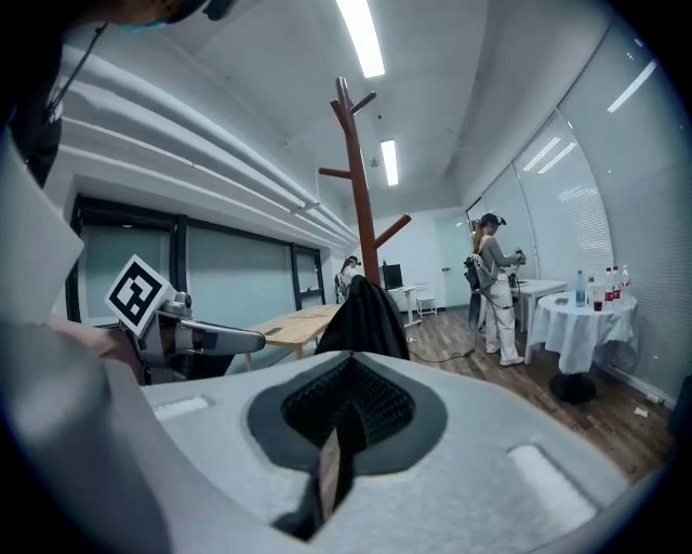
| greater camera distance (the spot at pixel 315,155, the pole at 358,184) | The spot at pixel 315,155. |
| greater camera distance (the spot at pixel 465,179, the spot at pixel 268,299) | The spot at pixel 465,179. |
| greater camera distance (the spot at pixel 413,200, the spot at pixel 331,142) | The spot at pixel 413,200. |
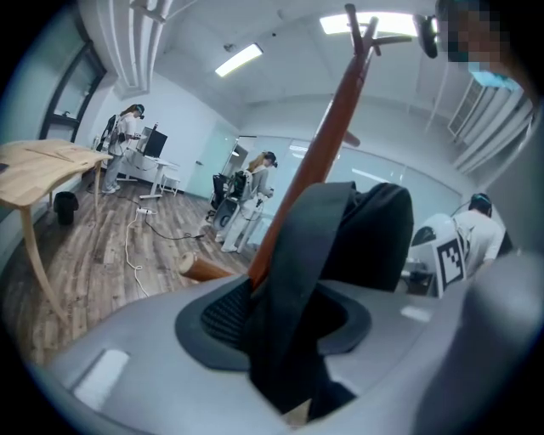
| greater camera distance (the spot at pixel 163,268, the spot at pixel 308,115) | The spot at pixel 308,115. |
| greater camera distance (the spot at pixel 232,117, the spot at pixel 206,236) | The spot at pixel 232,117. |
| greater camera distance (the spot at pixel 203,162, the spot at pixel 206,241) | The spot at pixel 203,162. |
